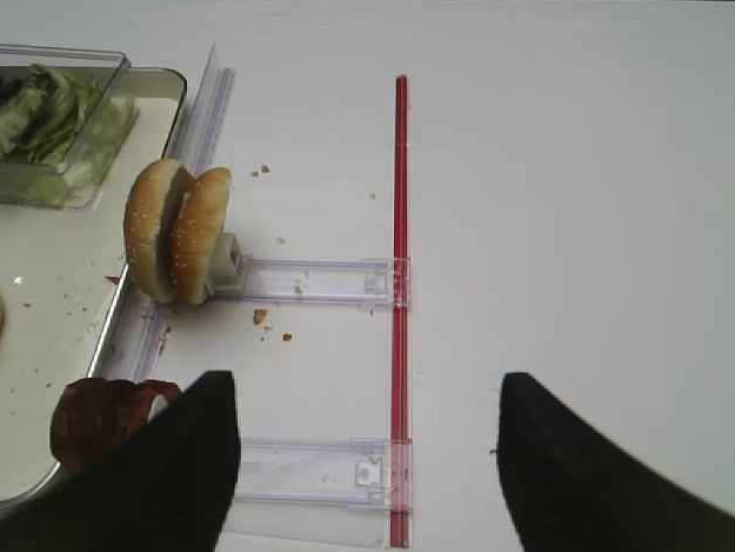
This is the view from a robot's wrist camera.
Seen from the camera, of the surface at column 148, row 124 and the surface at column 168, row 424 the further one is the surface at column 148, row 124.
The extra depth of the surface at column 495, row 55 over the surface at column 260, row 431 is 21 cm.
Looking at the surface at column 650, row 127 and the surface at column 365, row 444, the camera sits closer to the surface at column 365, row 444.
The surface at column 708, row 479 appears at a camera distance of 33 cm.
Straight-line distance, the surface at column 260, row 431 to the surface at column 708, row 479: 26 cm.
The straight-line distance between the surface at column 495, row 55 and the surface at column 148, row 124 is 33 cm.
